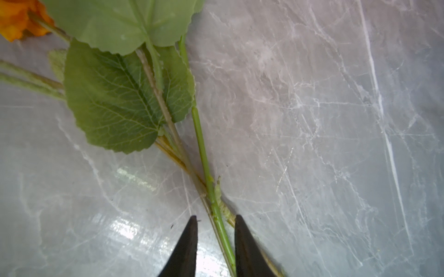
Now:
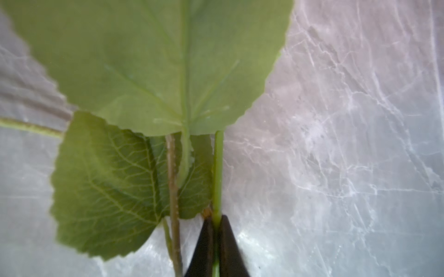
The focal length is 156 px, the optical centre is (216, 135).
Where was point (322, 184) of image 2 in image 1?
[274, 98]
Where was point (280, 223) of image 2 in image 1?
[242, 129]
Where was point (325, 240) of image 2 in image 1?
[280, 143]
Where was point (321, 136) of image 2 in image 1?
[271, 58]
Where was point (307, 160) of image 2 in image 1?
[261, 78]
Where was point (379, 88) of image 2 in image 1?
[316, 21]
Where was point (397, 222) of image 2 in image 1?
[337, 129]
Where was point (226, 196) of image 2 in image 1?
[195, 107]
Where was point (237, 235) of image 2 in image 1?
[207, 139]
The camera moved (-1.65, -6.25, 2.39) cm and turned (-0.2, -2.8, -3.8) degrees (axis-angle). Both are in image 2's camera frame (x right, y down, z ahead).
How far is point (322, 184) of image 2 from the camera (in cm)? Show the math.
In image 1: (274, 98)
Lens distortion: small
With the camera's turn undone = (274, 98) rotated by (0.2, 2.8, 3.8) degrees = (285, 101)
Parallax in y = 101 − 184 = -83 px
Pixels from centre = 101 − 135 = -34 px
Depth = (focal length × move down − pixels from centre × move ahead) ÷ parallax = (156 × (-6.25) − (-34) × 2.39) ÷ (-83) = (-975 − (-81.26)) ÷ (-83) = -893.74 ÷ (-83) = 10.8 cm
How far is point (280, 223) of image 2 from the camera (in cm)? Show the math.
In image 1: (242, 129)
Lens distortion: small, but non-square pixels can throw off triangulation
Estimated depth ≈ 11.1 cm
